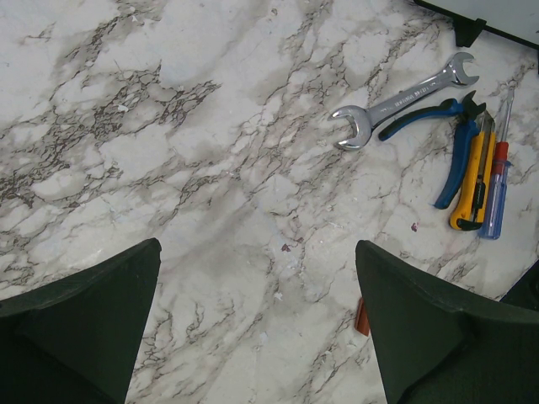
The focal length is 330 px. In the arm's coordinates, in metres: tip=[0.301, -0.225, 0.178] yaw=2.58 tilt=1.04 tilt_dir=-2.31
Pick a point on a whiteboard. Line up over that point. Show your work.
Whiteboard: pixel (515, 17)
Going straight down, the gripper lands at: (215, 250)
Offset right in the picture ≈ 0.336 m
Offset up in the picture ≈ 0.269 m
Picture right, in the arm's axes = (cos(yaw), sin(yaw)) = (cos(2.58), sin(2.58)) = (-0.846, 0.533)
Picture up, in the arm's axes = (-sin(yaw), cos(yaw)) = (-0.533, -0.846)
Move = offset right × picture right + offset up × picture up = 0.336 × (-0.846, 0.533) + 0.269 × (-0.533, -0.846) = (-0.428, -0.048) m
Goal = tip + move = (0.301, -0.225) + (-0.428, -0.048) = (-0.127, -0.273) m
Length of the move = √((-0.428)² + (-0.048)²) = 0.431 m
Lined up to begin with (within 0.02 m)? 0.431 ≥ 0.02, so no
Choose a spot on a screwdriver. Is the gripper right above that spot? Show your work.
Screwdriver: pixel (491, 229)
Going straight down, the gripper lands at: (215, 250)
Offset right in the picture ≈ 0.313 m
Offset up in the picture ≈ 0.023 m
Picture right, in the arm's axes = (cos(yaw), sin(yaw)) = (cos(2.58), sin(2.58)) = (-0.846, 0.533)
Picture up, in the arm's axes = (-sin(yaw), cos(yaw)) = (-0.533, -0.846)
Move = offset right × picture right + offset up × picture up = 0.313 × (-0.846, 0.533) + 0.023 × (-0.533, -0.846) = (-0.277, 0.147) m
Goal = tip + move = (0.301, -0.225) + (-0.277, 0.147) = (0.024, -0.078) m
Length of the move = √((-0.277)² + 0.147²) = 0.314 m
Lined up (within 0.02 m)? 0.314 ≥ 0.02, so no
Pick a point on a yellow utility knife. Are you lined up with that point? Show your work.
Yellow utility knife: pixel (468, 215)
Going straight down, the gripper lands at: (215, 250)
Offset right in the picture ≈ 0.279 m
Offset up in the picture ≈ 0.039 m
Picture right, in the arm's axes = (cos(yaw), sin(yaw)) = (cos(2.58), sin(2.58)) = (-0.846, 0.533)
Picture up, in the arm's axes = (-sin(yaw), cos(yaw)) = (-0.533, -0.846)
Move = offset right × picture right + offset up × picture up = 0.279 × (-0.846, 0.533) + 0.039 × (-0.533, -0.846) = (-0.257, 0.116) m
Goal = tip + move = (0.301, -0.225) + (-0.257, 0.116) = (0.044, -0.109) m
Length of the move = √((-0.257)² + 0.116²) = 0.282 m
Lined up (within 0.02 m)? 0.282 ≥ 0.02, so no
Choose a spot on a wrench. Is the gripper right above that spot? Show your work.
Wrench: pixel (364, 121)
Going straight down, the gripper lands at: (215, 250)
Offset right in the picture ≈ 0.152 m
Offset up in the picture ≈ 0.136 m
Picture right, in the arm's axes = (cos(yaw), sin(yaw)) = (cos(2.58), sin(2.58)) = (-0.846, 0.533)
Picture up, in the arm's axes = (-sin(yaw), cos(yaw)) = (-0.533, -0.846)
Move = offset right × picture right + offset up × picture up = 0.152 × (-0.846, 0.533) + 0.136 × (-0.533, -0.846) = (-0.201, -0.034) m
Goal = tip + move = (0.301, -0.225) + (-0.201, -0.034) = (0.100, -0.259) m
Length of the move = √((-0.201)² + (-0.034)²) = 0.204 m
Lined up (within 0.02 m)? 0.204 ≥ 0.02, so no
